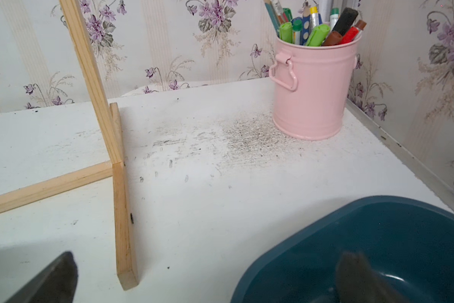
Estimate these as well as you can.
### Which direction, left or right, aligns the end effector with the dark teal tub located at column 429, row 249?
right

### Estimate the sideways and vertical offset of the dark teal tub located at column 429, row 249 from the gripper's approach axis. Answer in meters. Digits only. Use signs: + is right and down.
(0.150, 0.061)

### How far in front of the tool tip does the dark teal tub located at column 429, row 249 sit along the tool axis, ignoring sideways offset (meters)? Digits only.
0.057

